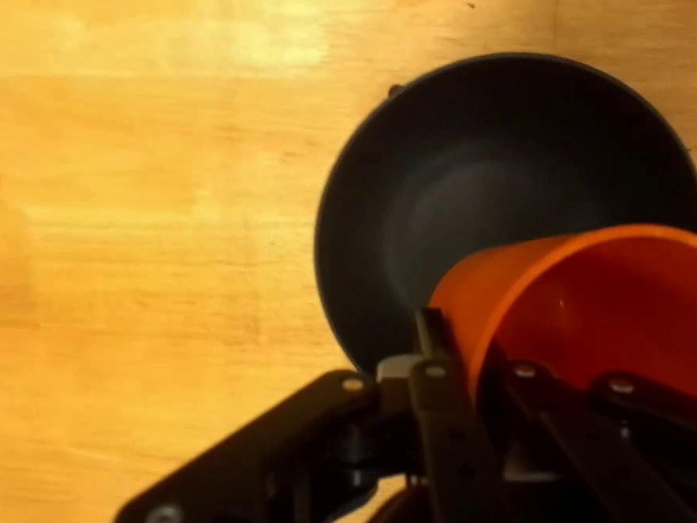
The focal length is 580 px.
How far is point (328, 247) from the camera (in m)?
0.278
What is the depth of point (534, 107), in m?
0.281
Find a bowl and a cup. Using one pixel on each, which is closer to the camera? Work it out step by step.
Bowl: at (469, 198), depth: about 31.7 cm
Cup: at (635, 315), depth: about 18.9 cm
Comparison: 18.9 < 31.7
Closer: cup
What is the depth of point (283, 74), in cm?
32.4
